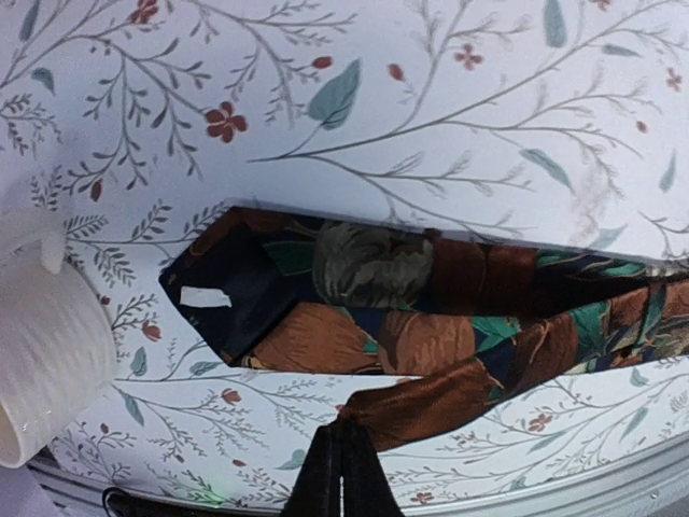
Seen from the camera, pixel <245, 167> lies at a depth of 15.3 cm.
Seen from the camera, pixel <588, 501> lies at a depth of 21.2 cm.
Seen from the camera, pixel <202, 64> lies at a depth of 14.1 cm.
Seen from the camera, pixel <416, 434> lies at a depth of 10.7 cm.
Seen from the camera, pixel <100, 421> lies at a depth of 20.3 cm.
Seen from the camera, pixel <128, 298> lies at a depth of 17.4 cm.
